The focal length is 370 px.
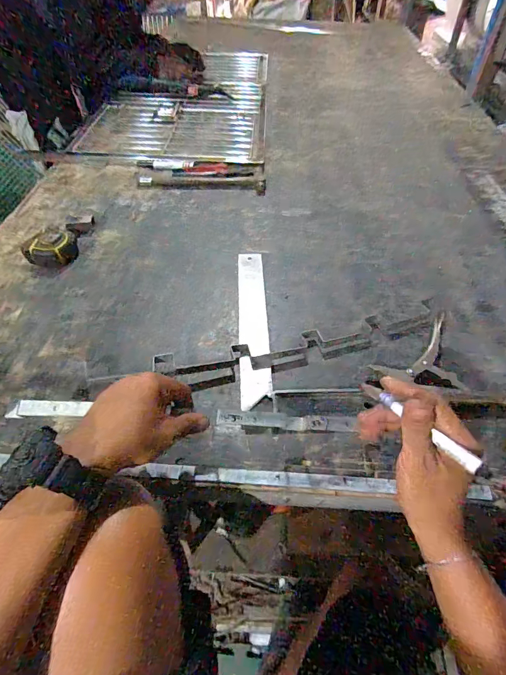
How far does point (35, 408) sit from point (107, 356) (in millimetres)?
153

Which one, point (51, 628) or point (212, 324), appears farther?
point (212, 324)

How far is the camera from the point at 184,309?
23.20 inches

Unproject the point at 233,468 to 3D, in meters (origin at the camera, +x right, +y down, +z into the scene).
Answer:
(-0.023, 0.155, 0.433)

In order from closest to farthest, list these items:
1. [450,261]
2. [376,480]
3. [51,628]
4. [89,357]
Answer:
[51,628], [376,480], [89,357], [450,261]

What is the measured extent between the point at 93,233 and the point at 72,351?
28.7cm

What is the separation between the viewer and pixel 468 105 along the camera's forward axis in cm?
119.1

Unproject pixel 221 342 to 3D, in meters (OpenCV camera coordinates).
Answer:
(-0.046, 0.008, 0.548)

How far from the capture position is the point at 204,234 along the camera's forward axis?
2.388 feet

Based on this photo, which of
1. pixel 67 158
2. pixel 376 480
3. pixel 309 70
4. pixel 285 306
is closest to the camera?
pixel 376 480

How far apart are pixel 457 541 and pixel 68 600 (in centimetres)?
30.5

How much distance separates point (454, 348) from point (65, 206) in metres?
0.79

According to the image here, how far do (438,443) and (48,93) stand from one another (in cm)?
150.2

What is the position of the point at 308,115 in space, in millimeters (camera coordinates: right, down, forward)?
(171, -688, 1139)

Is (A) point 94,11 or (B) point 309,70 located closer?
(A) point 94,11

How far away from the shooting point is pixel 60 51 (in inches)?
45.70

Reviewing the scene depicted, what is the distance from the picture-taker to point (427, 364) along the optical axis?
0.52 m

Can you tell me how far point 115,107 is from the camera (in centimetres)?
108.7

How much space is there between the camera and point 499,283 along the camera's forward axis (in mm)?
639

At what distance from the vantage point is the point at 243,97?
1.18 meters

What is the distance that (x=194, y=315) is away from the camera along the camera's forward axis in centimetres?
58.3

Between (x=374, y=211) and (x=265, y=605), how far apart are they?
40.19 inches
